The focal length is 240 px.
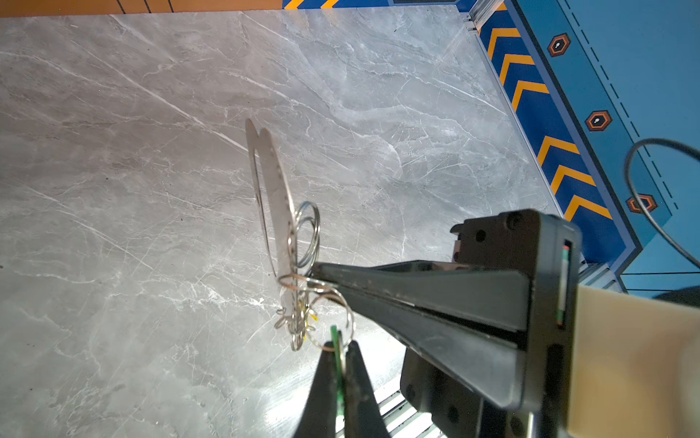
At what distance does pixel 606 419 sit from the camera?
82 millimetres

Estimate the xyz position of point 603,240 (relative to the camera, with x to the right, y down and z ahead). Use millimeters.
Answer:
(672, 62, 629)

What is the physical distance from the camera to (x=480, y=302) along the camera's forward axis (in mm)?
91

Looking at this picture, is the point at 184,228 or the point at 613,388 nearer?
the point at 613,388

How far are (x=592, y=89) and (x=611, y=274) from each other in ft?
1.418

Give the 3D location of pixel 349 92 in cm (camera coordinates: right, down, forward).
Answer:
(1.6, -24.0, 51.7)

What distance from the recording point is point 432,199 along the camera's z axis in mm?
518

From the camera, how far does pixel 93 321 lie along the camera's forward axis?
32.0 cm

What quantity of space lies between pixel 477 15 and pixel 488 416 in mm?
946

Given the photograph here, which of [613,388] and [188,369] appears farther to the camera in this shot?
[188,369]

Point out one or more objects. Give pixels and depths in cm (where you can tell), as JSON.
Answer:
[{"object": "green tag", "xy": [334, 335], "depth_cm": 9.0}, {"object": "marble table", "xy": [113, 189], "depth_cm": 35.9}, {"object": "tangled small rings", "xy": [298, 326]}, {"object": "keyring", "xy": [270, 181]}]

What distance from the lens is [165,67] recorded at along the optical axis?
1.374 feet

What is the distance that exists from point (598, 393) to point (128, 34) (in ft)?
2.138

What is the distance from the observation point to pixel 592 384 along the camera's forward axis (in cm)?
8.8

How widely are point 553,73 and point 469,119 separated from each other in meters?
0.257

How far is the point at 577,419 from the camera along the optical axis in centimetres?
9.0

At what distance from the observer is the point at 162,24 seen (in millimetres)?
434

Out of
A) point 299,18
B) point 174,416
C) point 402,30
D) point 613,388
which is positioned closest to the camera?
point 613,388
